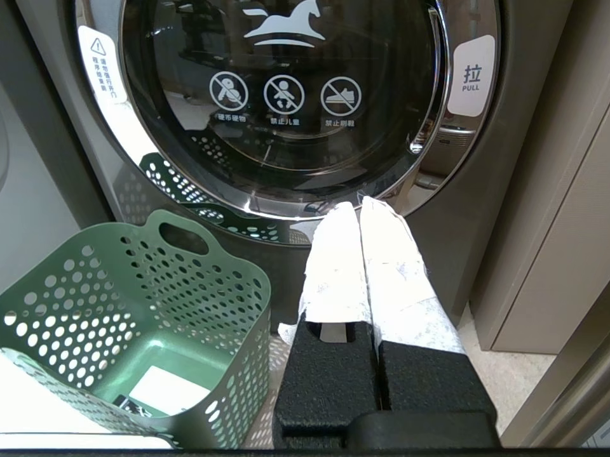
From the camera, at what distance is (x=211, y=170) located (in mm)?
636

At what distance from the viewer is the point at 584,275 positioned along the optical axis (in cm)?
69.1

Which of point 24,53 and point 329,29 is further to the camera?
point 24,53

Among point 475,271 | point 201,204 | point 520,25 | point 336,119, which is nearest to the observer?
point 520,25

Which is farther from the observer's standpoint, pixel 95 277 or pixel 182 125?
pixel 95 277

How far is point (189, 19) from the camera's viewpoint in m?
0.50

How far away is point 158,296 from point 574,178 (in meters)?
0.76

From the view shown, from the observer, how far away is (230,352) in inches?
33.85

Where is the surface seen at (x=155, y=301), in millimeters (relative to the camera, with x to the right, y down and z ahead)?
(-306, 151, 858)

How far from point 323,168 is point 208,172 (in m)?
0.18

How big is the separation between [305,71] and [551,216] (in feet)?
1.41

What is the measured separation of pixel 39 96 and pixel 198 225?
30.4cm

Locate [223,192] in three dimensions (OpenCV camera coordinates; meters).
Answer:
(-0.128, -0.057, 0.656)

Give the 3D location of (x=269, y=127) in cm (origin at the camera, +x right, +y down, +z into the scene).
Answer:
(-5.0, -14.1, 58.0)

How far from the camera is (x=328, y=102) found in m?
0.55

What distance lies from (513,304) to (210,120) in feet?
2.09

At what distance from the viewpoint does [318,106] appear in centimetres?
55.3

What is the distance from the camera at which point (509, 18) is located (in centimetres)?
45.4

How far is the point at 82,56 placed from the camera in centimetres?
54.1

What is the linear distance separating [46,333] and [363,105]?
25.15 inches

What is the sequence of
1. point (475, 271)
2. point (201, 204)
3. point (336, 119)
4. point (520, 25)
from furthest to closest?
point (475, 271)
point (201, 204)
point (336, 119)
point (520, 25)

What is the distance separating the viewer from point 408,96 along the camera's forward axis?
0.53 meters

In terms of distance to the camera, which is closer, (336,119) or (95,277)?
(336,119)
